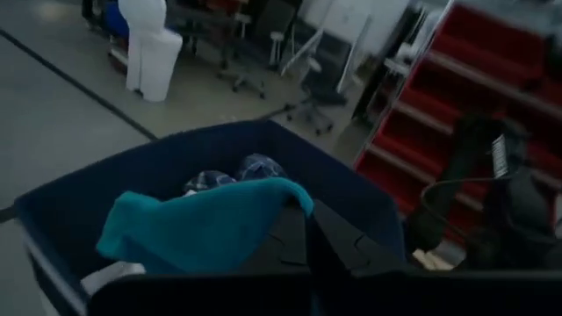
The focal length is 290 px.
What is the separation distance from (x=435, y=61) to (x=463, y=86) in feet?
0.82

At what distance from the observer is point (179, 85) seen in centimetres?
318.5

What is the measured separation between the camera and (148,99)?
2.69 m

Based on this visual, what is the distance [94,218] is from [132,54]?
2613 mm

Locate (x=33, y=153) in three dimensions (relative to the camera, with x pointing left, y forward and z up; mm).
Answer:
(1538, 1734, 49)

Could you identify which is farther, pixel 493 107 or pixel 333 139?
pixel 333 139

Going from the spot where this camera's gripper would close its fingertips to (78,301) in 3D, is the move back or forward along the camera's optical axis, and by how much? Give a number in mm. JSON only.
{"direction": "forward", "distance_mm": 94}

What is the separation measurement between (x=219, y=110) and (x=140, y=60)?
0.89m

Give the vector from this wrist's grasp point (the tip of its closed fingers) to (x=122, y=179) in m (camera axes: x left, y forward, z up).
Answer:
(0.180, 0.189, 0.000)

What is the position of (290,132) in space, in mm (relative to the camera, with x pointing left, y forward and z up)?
(-12, 486, 48)

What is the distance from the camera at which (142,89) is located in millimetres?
2626

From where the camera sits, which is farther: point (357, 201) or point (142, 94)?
point (142, 94)

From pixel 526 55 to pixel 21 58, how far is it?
3.87 metres

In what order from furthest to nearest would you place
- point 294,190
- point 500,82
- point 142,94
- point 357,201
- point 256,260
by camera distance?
point 142,94, point 500,82, point 357,201, point 294,190, point 256,260

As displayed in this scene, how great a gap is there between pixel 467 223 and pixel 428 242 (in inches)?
56.60

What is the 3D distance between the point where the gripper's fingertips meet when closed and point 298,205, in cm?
1.7

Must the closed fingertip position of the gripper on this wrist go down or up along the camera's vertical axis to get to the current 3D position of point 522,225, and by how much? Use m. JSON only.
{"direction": "down", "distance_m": 0.070}

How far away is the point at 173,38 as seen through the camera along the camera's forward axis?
2.32m

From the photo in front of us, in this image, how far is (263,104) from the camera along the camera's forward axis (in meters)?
3.61

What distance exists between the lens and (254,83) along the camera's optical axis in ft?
12.46

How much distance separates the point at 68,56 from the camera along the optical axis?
9.217 feet

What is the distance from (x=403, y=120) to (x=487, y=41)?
0.67 meters

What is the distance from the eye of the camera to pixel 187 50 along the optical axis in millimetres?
4072

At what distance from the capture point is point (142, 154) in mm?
311

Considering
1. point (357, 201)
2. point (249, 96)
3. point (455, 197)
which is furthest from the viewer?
point (249, 96)

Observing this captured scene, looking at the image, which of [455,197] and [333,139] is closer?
[455,197]

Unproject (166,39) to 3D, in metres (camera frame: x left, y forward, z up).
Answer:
(0.949, 2.294, 0.991)
